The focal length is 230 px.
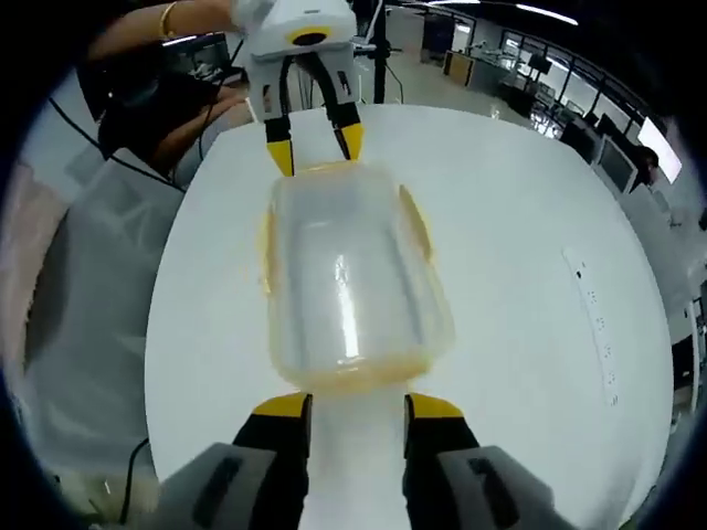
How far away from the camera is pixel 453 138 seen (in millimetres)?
358

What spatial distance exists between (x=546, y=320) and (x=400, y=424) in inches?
7.75

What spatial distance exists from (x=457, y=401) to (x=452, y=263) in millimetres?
137

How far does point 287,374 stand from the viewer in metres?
0.18

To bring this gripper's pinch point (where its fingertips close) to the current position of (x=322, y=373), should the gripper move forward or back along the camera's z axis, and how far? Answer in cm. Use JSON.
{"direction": "forward", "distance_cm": 5.2}

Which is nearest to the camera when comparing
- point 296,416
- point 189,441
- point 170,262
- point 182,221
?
point 296,416

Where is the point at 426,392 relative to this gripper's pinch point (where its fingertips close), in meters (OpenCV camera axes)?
(0.049, 0.038, 0.043)

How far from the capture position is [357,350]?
18.9 cm

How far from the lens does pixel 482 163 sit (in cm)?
32.0

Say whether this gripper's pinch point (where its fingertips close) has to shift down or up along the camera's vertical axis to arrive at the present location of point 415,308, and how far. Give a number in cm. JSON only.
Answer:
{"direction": "up", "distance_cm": 3.0}

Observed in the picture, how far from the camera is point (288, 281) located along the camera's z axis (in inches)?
8.64

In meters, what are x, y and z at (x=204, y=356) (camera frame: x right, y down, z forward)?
(-0.146, 0.074, 0.183)

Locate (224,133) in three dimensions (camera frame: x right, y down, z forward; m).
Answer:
(-0.307, -0.349, 0.401)

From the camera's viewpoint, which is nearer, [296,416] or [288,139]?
[296,416]

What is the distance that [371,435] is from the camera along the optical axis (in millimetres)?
156

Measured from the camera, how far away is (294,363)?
184 mm

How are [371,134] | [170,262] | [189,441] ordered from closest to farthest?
[189,441] → [170,262] → [371,134]

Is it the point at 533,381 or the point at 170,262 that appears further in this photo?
the point at 170,262

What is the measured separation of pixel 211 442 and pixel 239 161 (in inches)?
15.97

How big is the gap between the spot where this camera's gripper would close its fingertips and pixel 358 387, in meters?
0.06

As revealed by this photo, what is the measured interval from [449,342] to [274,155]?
0.764ft

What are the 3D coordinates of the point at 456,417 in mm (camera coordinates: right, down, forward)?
(41, 55, 74)

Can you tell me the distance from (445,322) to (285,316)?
0.481 ft

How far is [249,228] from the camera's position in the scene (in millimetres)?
253

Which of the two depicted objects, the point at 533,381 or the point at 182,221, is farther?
the point at 182,221

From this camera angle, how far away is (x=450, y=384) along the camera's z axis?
6.81 inches

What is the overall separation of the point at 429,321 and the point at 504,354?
0.09m
